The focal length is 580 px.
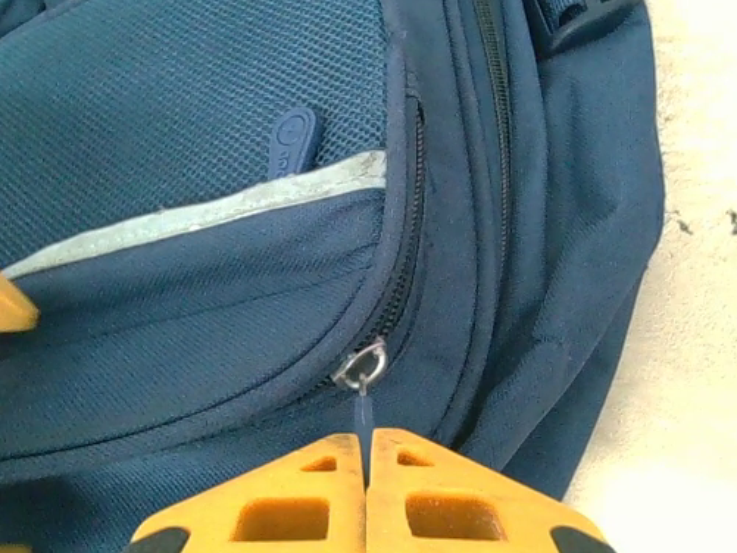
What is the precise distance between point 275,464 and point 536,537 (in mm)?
36

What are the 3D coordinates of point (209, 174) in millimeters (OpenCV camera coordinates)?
(-41, -26, 148)

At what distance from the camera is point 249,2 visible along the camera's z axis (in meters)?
0.163

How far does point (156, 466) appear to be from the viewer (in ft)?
0.463

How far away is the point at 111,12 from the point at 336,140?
0.098 meters

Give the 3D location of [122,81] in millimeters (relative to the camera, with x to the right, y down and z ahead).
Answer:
(-72, -57, 166)

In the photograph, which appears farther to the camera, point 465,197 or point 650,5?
point 650,5

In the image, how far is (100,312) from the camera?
14.4 cm

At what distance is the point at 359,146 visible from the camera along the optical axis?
0.442ft

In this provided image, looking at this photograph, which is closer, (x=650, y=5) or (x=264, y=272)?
(x=264, y=272)

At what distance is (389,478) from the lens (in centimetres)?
7.6

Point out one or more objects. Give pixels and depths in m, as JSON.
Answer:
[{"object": "metal slider", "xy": [359, 366], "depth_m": 0.126}]

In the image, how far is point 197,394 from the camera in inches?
5.01

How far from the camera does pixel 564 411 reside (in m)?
0.162

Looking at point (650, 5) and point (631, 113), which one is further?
point (650, 5)

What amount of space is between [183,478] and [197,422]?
2.5 centimetres

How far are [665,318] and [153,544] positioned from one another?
180 mm

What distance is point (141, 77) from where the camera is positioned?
16.6 centimetres
